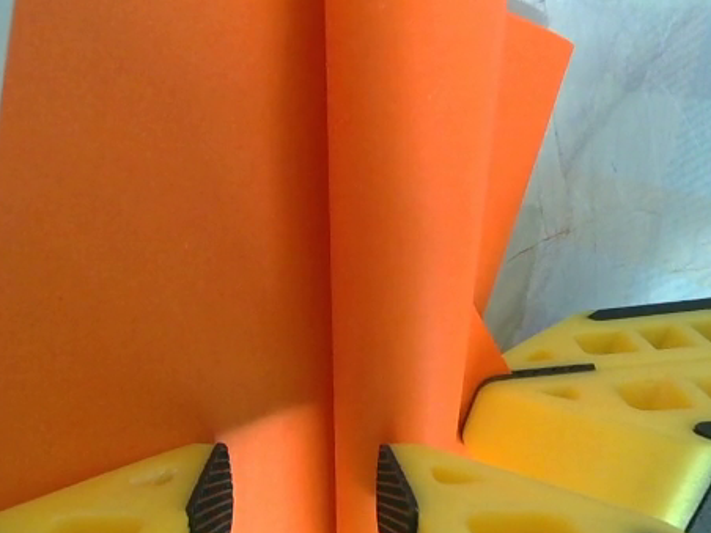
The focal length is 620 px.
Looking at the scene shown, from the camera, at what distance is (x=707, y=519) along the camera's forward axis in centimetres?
10.1

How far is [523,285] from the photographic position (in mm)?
147

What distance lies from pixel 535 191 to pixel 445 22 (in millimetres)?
73

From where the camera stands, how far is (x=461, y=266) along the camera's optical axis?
0.286 feet

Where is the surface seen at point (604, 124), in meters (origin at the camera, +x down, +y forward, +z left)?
(-0.034, 0.151, -0.059)

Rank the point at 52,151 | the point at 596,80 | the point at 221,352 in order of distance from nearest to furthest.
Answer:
the point at 52,151 < the point at 221,352 < the point at 596,80

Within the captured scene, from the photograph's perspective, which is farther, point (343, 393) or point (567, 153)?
point (567, 153)

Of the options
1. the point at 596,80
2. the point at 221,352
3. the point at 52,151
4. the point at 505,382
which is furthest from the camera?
the point at 596,80

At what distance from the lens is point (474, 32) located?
2.88 inches

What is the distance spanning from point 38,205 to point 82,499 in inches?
1.36

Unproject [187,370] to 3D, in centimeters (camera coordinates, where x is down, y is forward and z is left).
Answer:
(1.4, 8.3, 2.3)

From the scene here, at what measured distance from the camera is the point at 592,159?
15.2cm

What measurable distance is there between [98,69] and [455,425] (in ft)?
0.27

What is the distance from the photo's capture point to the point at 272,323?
9.2cm

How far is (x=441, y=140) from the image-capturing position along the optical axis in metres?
0.08

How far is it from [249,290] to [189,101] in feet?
0.09

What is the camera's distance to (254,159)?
0.08m

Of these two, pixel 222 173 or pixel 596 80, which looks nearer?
pixel 222 173

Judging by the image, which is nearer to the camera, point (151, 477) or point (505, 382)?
point (151, 477)

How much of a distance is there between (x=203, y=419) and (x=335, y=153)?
4.2cm

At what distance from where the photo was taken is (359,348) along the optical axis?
0.290 ft

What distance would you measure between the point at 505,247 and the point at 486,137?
0.06 m

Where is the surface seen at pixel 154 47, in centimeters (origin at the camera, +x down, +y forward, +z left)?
(-2.4, 6.5, 2.2)
